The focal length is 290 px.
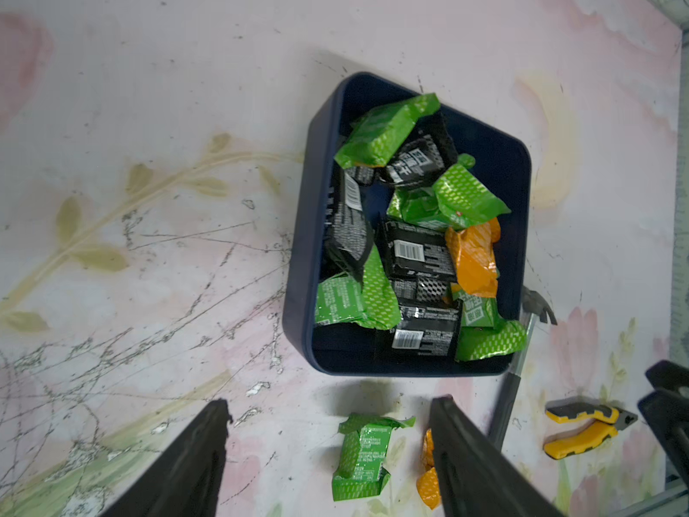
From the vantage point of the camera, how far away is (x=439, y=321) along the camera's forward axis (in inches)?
9.62

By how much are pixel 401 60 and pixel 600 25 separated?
1.154 feet

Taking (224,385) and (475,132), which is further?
(475,132)

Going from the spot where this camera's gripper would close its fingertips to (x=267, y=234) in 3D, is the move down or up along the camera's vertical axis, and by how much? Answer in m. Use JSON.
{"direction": "up", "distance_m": 0.066}

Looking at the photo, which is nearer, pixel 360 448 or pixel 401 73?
pixel 360 448

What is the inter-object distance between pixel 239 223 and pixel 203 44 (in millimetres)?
121

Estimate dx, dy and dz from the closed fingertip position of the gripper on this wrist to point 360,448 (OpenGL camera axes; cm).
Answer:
(1.7, -9.1, -13.5)

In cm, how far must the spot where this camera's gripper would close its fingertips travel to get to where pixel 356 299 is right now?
12.0

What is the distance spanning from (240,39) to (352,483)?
329 millimetres

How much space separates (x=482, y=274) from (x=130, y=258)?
260 millimetres

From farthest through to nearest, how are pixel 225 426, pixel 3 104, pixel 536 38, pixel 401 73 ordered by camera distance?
1. pixel 536 38
2. pixel 401 73
3. pixel 3 104
4. pixel 225 426

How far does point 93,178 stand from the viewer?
0.17 meters

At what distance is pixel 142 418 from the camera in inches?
7.28

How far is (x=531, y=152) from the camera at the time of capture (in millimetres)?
349

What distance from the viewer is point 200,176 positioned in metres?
0.20

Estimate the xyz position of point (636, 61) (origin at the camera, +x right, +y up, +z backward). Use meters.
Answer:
(0.435, 0.275, -0.449)

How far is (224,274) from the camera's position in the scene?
0.20 metres

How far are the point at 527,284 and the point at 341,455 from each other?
26.7 centimetres

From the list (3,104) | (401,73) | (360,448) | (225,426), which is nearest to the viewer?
(225,426)

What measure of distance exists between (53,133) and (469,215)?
284mm

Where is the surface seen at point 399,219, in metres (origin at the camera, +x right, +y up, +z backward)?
(0.048, 0.032, -0.258)

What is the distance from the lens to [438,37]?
287mm

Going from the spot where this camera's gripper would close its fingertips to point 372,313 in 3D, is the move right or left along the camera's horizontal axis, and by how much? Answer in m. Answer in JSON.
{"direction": "right", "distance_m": 0.026}

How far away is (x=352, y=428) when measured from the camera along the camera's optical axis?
0.24 meters

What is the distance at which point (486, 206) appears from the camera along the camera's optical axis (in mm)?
227

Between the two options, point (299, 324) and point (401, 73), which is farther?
point (401, 73)

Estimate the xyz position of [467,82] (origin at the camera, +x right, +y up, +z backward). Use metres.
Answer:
(0.128, 0.172, -0.305)
